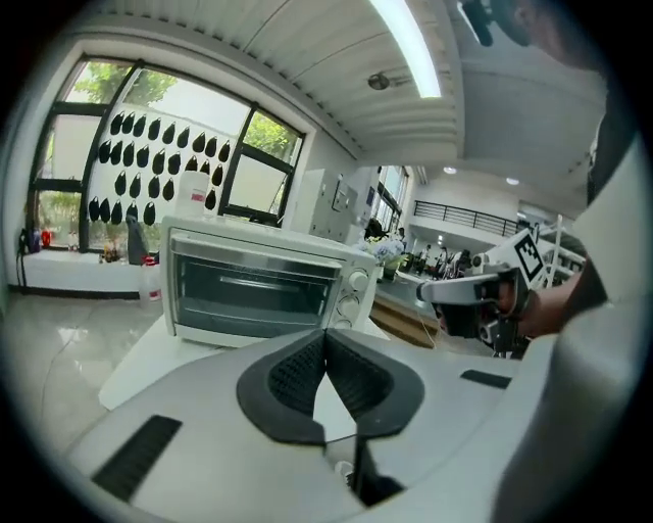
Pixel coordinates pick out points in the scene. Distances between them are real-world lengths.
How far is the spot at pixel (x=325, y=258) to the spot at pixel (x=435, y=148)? 3.01 m
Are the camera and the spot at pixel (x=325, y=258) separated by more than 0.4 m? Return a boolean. False
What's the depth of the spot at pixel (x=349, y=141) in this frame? 2.51 m
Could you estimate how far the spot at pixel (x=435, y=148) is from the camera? 1.91 m
